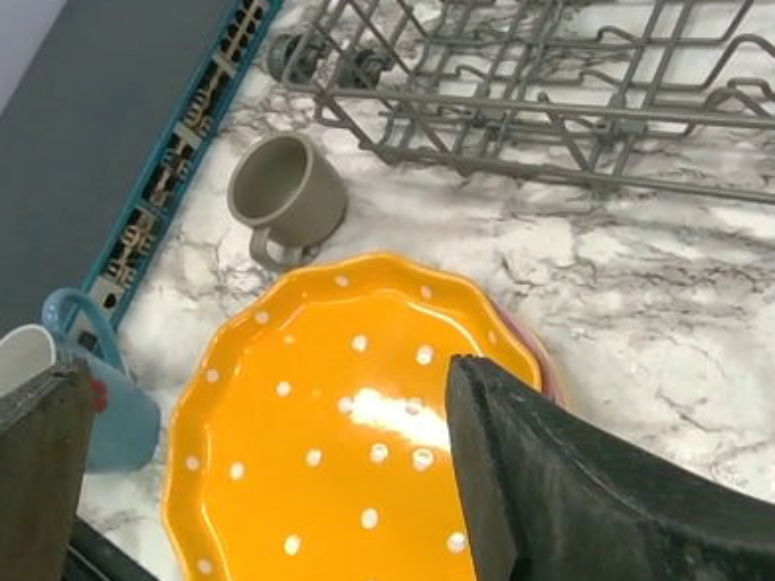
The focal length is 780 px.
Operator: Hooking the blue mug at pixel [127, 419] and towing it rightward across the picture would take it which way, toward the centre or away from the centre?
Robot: Toward the centre.
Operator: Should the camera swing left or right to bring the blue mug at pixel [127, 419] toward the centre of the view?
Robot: Left.
